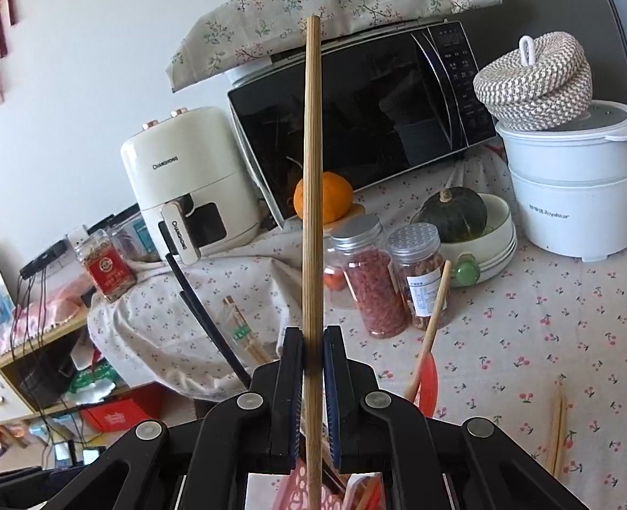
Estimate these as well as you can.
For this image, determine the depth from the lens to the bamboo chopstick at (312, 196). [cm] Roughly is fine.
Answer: About 13cm.
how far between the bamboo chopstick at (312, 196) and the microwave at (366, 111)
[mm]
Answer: 452mm
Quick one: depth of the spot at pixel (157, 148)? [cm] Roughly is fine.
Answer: It's about 54cm away.
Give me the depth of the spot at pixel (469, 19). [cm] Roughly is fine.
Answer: Depth: 51cm.
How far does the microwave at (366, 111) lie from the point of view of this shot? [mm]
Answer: Depth: 513mm.
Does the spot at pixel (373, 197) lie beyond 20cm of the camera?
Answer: yes
